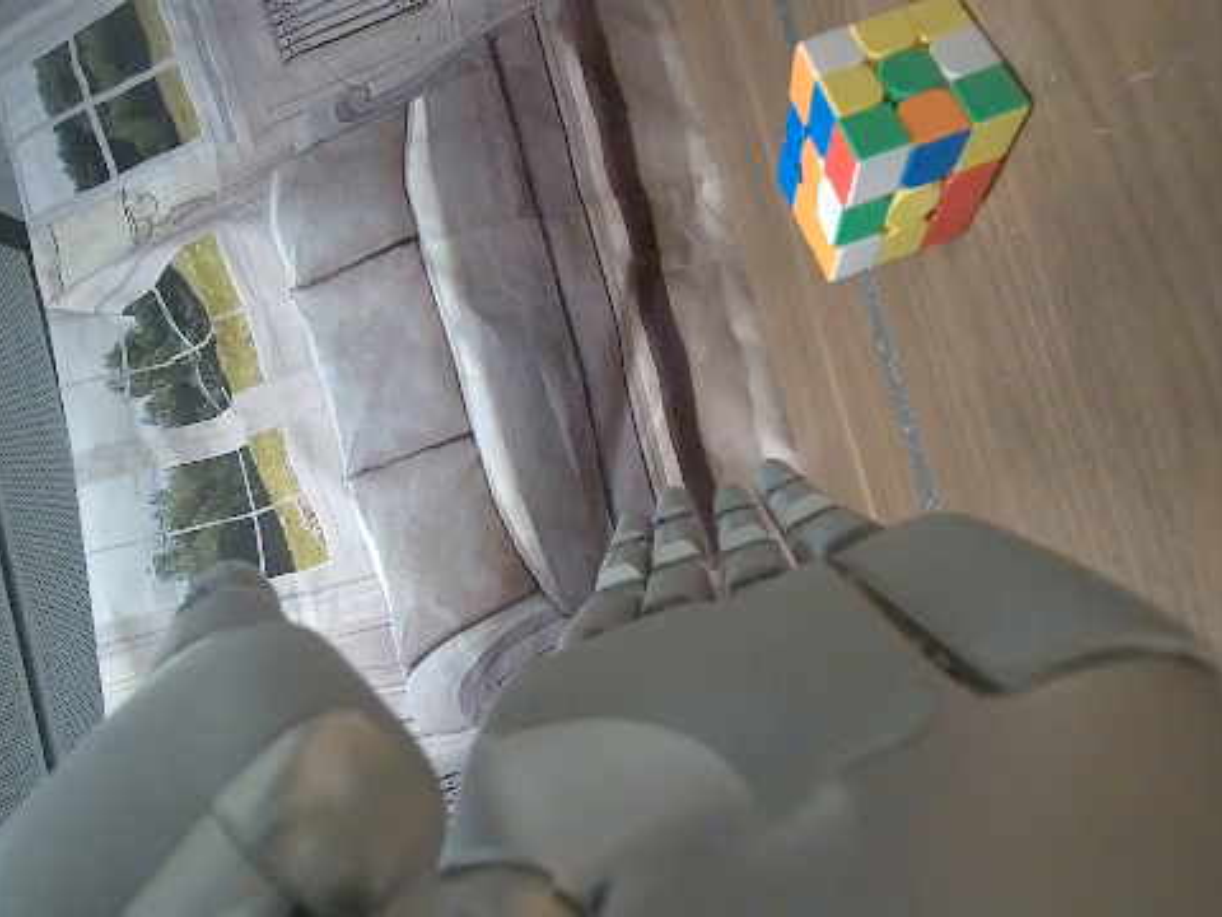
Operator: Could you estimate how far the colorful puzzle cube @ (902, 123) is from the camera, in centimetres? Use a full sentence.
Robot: The colorful puzzle cube @ (902, 123) appears at a camera distance of 17.8 centimetres.
